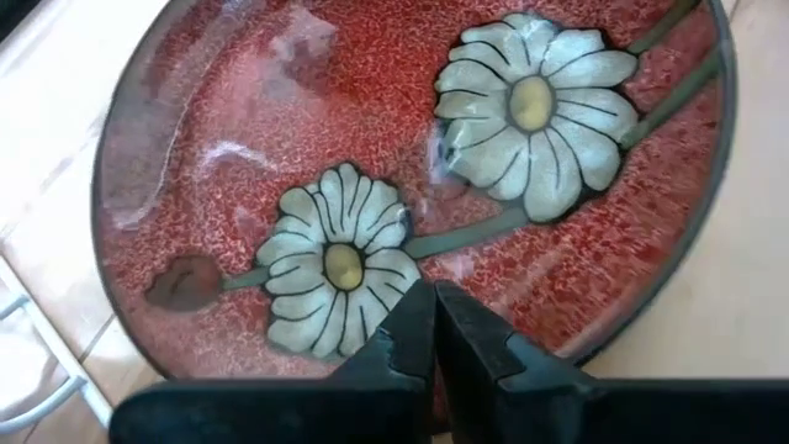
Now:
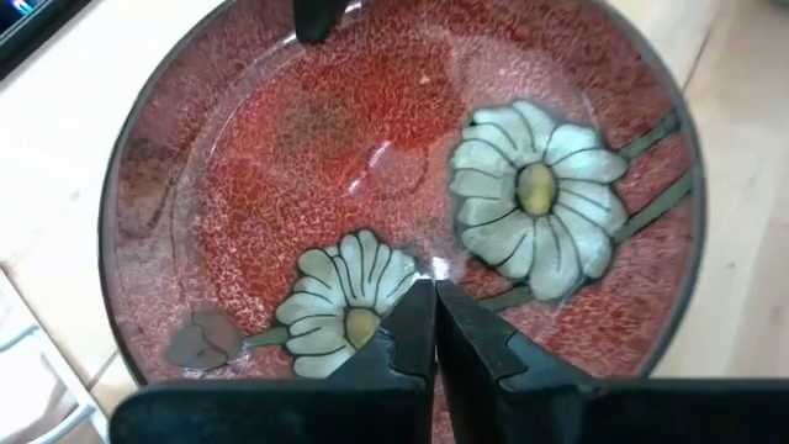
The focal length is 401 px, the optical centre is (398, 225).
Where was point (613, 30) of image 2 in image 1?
out of view
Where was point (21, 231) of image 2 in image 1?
[12, 201]
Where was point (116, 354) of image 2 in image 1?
[110, 321]
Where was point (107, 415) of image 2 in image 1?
[99, 387]
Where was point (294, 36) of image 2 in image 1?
out of view
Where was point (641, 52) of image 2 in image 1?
out of view
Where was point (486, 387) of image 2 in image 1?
on the gripper
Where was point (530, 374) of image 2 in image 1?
on the gripper
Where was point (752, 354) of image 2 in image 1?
out of view
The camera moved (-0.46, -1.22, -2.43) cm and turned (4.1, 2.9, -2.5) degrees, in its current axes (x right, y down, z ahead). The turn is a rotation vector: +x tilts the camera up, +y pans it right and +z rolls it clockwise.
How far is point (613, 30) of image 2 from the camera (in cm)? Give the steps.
Same point in image 1: out of view, so can't triangulate
Estimated depth ≈ 14.7 cm
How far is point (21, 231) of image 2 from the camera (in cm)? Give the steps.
Same point in image 1: (12, 201)
Lens distortion: small
Corrected for the turn = (12, 201) rotated by (-4.1, -2.9, 2.5) degrees = (-27, 211)
Shift in x = -27 - 21 = -48 px
Pixels from centre = -27 - 398 = -425 px
Depth = (focal length * move right - pixels from centre * move ahead) / shift = (401 * (-0.46) - (-425) * (-2.43)) / (-48) = (-184.46 - 1032.75) / (-48) = -1217.21 / (-48) = 25.4 cm
